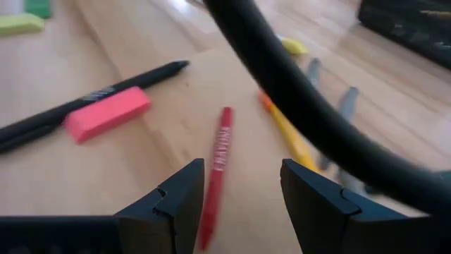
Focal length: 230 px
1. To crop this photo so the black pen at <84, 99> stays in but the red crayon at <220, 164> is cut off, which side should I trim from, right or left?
Right.
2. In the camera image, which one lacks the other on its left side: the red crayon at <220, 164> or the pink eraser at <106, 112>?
The pink eraser.
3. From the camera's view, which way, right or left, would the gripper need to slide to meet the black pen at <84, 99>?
Left.
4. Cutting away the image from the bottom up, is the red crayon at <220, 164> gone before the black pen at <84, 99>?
Yes.
